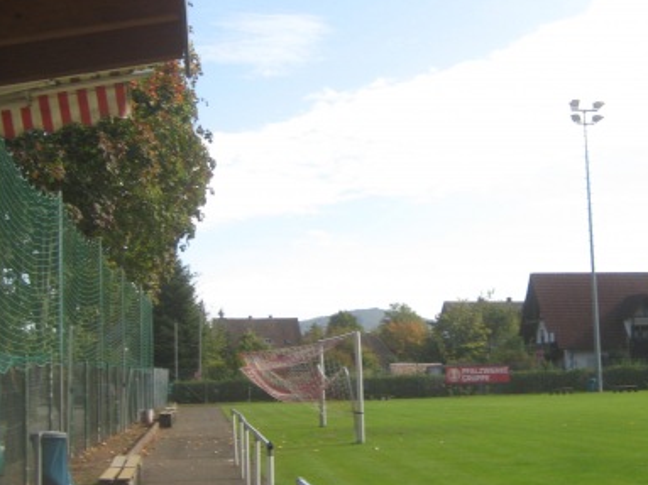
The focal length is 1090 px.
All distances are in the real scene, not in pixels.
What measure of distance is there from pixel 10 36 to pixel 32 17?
0.15 meters

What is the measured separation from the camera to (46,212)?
53.0ft

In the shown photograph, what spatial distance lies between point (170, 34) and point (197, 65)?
2400 cm

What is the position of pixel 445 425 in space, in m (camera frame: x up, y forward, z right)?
(-5.12, 30.39, 3.41)

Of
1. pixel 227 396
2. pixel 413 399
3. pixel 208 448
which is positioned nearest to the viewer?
pixel 208 448

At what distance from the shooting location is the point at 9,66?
19.6ft

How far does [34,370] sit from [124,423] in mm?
15736

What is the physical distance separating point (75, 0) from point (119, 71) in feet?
2.62

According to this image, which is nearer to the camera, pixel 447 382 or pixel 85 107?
pixel 85 107

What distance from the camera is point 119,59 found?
20.0ft

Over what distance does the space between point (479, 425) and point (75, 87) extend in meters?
24.7

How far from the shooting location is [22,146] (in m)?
23.9

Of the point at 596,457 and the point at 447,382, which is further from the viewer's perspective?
the point at 447,382

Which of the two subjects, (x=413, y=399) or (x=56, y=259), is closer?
(x=56, y=259)

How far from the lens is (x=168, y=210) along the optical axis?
29509mm

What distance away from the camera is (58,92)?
612 centimetres

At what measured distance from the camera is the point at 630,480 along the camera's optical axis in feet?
48.3

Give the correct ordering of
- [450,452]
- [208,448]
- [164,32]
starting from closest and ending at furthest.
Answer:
1. [164,32]
2. [450,452]
3. [208,448]

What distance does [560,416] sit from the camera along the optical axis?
1253 inches

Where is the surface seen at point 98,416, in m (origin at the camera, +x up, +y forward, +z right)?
(-4.05, 25.64, -5.21)

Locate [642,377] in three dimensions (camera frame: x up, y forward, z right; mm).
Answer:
(-7995, 63567, 18780)

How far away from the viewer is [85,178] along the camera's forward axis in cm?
2567

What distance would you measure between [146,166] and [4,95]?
20622 mm
